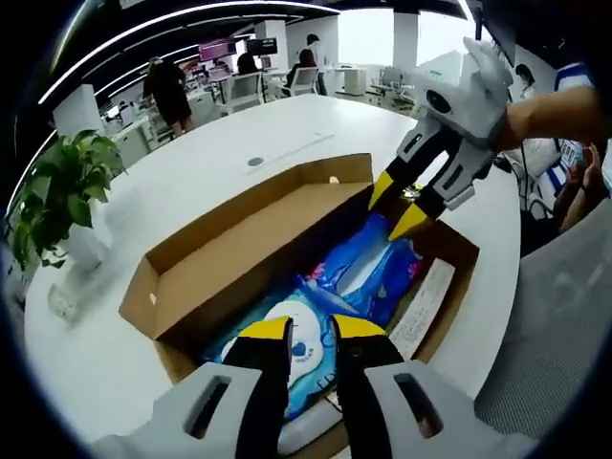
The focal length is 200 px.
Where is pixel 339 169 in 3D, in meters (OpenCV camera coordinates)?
(0.039, -0.084, 0.280)

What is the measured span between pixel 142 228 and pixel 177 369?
369 mm

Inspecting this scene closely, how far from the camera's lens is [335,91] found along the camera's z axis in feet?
13.039

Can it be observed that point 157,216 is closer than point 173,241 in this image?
No

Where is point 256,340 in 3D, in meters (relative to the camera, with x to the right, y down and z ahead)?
(-0.025, 0.050, 0.078)

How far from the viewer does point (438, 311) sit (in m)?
0.166

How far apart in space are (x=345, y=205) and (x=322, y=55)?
3.851 meters

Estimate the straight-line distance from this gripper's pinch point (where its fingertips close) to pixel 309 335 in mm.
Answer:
70

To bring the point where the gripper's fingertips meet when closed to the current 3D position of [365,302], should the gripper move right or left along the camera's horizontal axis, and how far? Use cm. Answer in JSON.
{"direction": "right", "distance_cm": 5.1}

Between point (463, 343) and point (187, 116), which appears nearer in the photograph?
point (463, 343)

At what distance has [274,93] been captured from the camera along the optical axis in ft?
8.909

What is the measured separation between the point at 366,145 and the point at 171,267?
0.516 m

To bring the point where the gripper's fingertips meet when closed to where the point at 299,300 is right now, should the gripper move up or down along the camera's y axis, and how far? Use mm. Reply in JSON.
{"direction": "down", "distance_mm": 21}

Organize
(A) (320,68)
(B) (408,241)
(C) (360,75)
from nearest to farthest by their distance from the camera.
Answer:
(B) (408,241), (A) (320,68), (C) (360,75)

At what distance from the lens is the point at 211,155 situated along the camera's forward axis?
519 millimetres

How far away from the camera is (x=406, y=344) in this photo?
0.441 feet

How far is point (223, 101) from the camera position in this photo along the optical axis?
6.504ft

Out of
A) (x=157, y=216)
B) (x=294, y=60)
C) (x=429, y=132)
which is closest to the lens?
(x=429, y=132)

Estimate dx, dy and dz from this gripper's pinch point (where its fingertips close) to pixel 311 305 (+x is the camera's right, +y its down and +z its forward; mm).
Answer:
(1, 25, 65)

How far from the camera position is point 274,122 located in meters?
0.659

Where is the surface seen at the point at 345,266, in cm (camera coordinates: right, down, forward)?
(3.3, 3.8, 20.0)

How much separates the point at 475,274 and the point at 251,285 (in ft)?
1.031

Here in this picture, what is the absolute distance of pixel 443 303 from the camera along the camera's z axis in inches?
6.64

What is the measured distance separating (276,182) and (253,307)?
0.211 m

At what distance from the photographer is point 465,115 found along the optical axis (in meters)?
0.092

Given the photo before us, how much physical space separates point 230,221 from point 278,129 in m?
0.442

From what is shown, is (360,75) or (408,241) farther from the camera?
(360,75)
